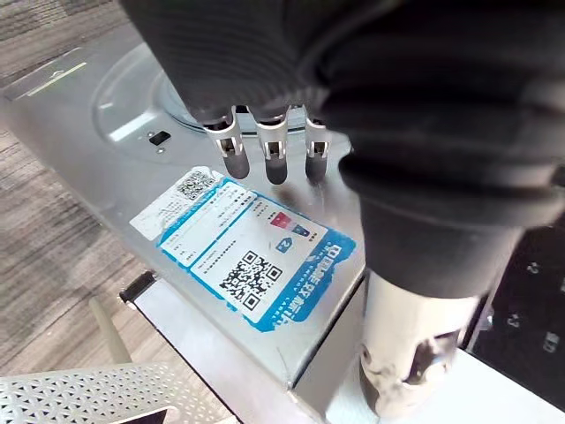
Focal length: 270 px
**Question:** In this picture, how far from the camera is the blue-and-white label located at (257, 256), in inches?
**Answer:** Approximately 5.4 inches

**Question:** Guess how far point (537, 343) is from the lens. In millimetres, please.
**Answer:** Approximately 98 millimetres

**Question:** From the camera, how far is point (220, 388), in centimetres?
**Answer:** Approximately 56.6 centimetres

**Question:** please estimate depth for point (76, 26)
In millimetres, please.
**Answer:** Approximately 467 millimetres

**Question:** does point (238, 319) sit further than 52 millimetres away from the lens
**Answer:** Yes

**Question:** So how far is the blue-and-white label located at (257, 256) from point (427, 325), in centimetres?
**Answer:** Approximately 8.7 centimetres

